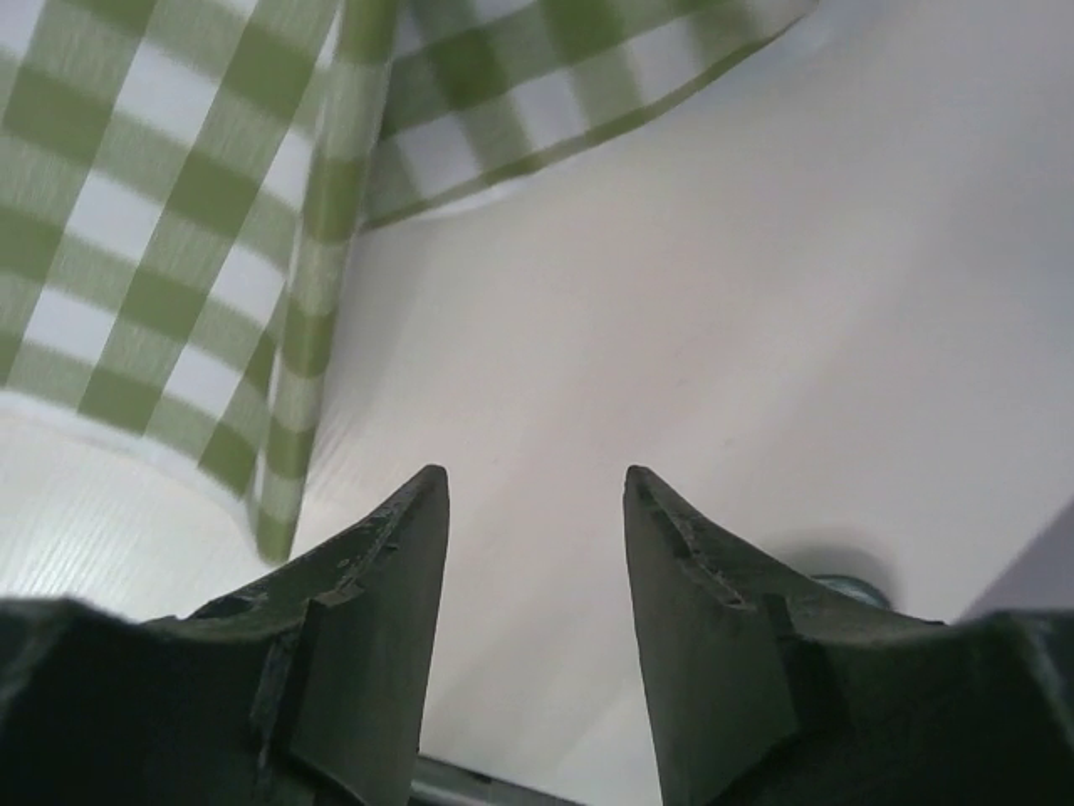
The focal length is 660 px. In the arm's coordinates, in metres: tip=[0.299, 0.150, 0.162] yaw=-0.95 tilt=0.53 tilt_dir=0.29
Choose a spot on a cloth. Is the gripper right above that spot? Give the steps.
Cloth: at (198, 150)
Where the gripper would land: (471, 309)
Gap right in the picture ≈ -0.096 m
Gap up in the picture ≈ 0.066 m
Picture right, in the arm's axes = (cos(yaw), sin(yaw)) = (cos(-0.95), sin(-0.95)) = (0.582, -0.813)
Picture up, in the arm's axes = (-sin(yaw), cos(yaw)) = (0.813, 0.582)
Move = gap right · picture right + gap up · picture up = -0.096 · (0.582, -0.813) + 0.066 · (0.813, 0.582) = (-0.002, 0.116) m
Target = tip + move = (0.299, 0.150) + (-0.002, 0.116) = (0.297, 0.266) m
Length of the move = √((-0.002)² + 0.116²) = 0.116 m
Lined up (within 0.02 m)? 0.116 ≥ 0.02, so no
